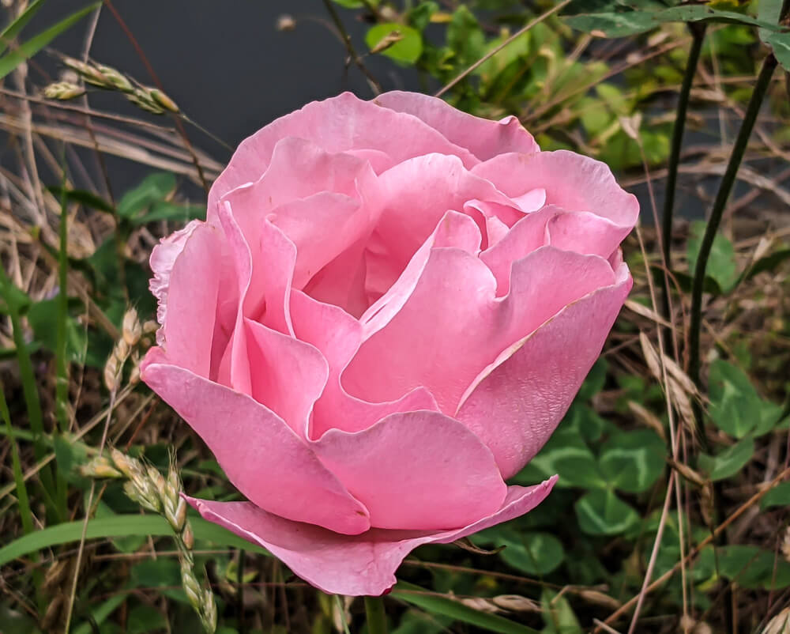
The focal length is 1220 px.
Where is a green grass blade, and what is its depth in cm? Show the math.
Pixel: (62, 315)
Edges: (62, 431), (65, 156)
Apparent span = √((65 - 62)² + (431 - 156)²) = 275 px
Actual span ≈ 7.1 cm
Distance from the camera = focal length · actual span / apparent span = 1220 · 7.1 / 275 = 31.5 cm
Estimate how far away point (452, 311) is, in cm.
21.9
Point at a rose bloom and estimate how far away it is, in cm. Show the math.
Pixel: (386, 325)
Edges: (236, 530), (524, 131)
Apparent span = √((524 - 236)² + (530 - 131)²) = 492 px
Actual span ≈ 9.0 cm
Distance from the camera = focal length · actual span / apparent span = 1220 · 9.0 / 492 = 22.3 cm
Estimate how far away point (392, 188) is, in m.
0.242
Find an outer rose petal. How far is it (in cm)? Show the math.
Pixel: (350, 552)
Edges: (205, 517), (549, 492)
Apparent span = √((549 - 205)² + (517 - 492)²) = 345 px
Actual span ≈ 6.1 cm
Distance from the camera = focal length · actual span / apparent span = 1220 · 6.1 / 345 = 21.6 cm
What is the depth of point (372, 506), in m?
0.219
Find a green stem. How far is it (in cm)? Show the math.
Pixel: (717, 215)
Edges: (698, 424), (771, 54)
Apparent span = √((771 - 698)² + (424 - 54)²) = 377 px
Actual span ≈ 9.3 cm
Distance from the camera = focal length · actual span / apparent span = 1220 · 9.3 / 377 = 30.1 cm
